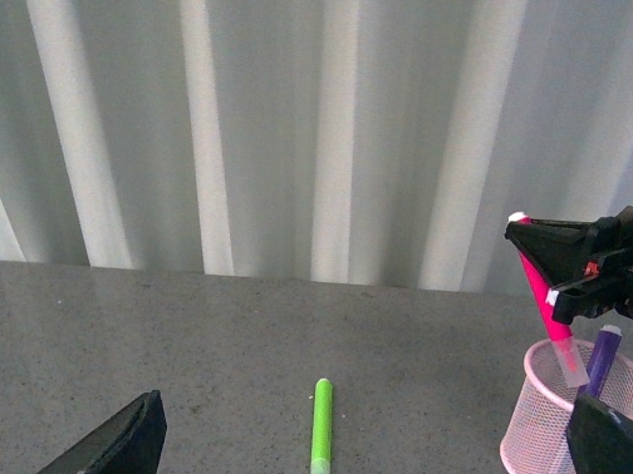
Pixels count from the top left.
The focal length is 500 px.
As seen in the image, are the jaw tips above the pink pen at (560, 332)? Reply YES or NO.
NO.
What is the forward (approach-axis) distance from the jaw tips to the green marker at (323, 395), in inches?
11.1
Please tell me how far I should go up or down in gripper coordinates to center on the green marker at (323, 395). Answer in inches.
9.1 down
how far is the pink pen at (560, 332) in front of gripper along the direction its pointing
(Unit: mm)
199
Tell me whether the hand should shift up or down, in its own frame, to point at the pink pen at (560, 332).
down
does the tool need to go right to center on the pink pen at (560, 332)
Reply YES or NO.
YES.
